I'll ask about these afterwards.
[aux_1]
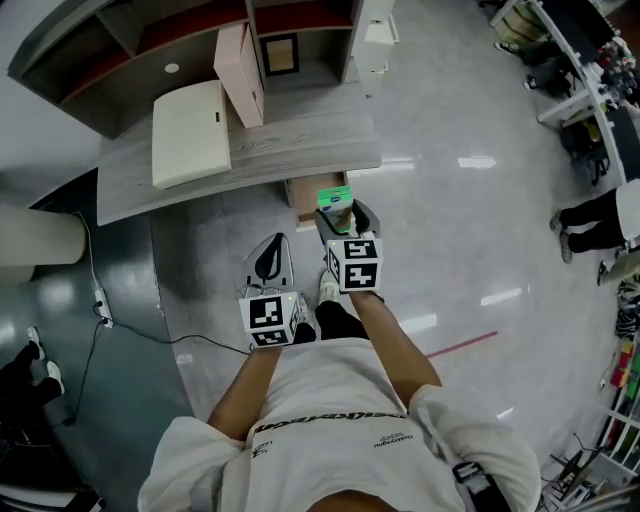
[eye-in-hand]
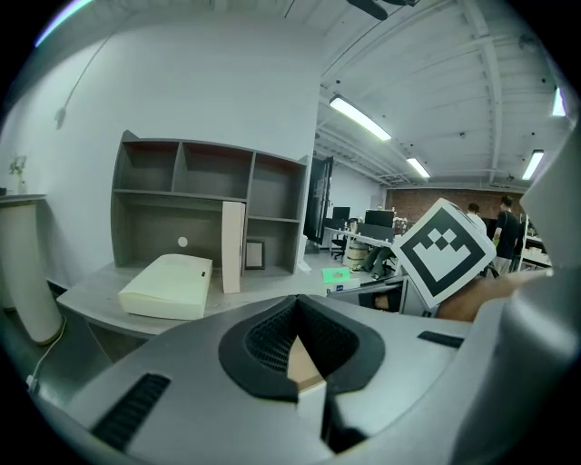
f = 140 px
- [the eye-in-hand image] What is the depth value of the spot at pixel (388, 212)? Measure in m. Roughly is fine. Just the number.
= 2.1
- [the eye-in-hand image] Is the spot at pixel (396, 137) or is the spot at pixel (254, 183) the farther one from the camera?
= spot at pixel (396, 137)
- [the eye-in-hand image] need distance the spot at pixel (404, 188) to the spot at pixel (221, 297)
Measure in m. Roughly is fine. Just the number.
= 5.8
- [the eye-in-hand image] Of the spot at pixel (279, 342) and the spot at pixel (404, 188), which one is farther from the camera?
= spot at pixel (404, 188)
